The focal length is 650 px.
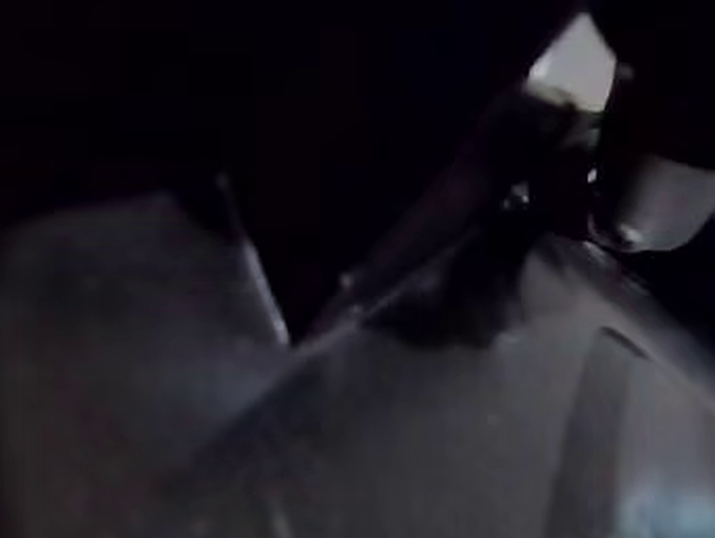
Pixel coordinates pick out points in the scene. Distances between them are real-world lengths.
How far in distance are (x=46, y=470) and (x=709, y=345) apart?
146 mm

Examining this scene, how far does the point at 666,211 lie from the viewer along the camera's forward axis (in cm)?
9.6

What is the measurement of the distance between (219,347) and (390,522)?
30 millimetres

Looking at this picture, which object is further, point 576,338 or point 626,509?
point 576,338

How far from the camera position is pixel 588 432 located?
0.353 ft

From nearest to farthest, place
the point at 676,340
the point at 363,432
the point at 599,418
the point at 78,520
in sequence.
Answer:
the point at 78,520 < the point at 363,432 < the point at 599,418 < the point at 676,340

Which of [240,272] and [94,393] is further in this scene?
[240,272]

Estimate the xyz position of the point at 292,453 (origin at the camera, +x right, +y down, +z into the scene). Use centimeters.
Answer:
(-0.8, 2.2, 7.7)

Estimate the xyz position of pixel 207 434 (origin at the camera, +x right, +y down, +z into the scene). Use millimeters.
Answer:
(-17, 19, 74)

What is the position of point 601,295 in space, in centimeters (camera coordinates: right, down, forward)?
(5.1, 0.6, 13.7)

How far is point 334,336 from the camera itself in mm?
91

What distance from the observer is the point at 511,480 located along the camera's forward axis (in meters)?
0.092

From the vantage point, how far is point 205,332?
84mm

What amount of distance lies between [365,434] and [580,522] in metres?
0.036

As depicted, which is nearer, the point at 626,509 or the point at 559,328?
the point at 626,509

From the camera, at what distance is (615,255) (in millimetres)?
159

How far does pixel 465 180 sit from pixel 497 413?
1.42 inches

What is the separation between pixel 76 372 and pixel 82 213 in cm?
2.5

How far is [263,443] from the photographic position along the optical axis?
3.02 inches

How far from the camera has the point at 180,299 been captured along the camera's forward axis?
8.6cm

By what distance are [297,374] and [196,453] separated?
0.059ft

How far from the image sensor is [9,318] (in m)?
0.075

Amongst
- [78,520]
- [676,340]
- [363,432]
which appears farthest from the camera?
[676,340]
